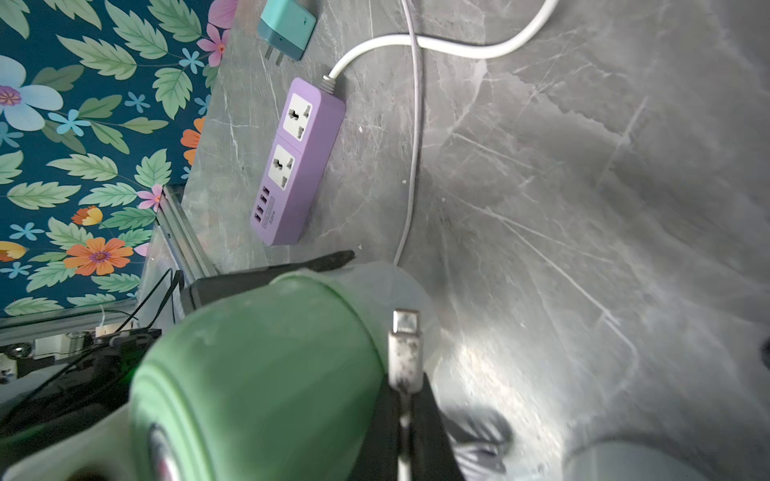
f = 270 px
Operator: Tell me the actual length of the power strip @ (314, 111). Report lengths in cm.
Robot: 15.2 centimetres
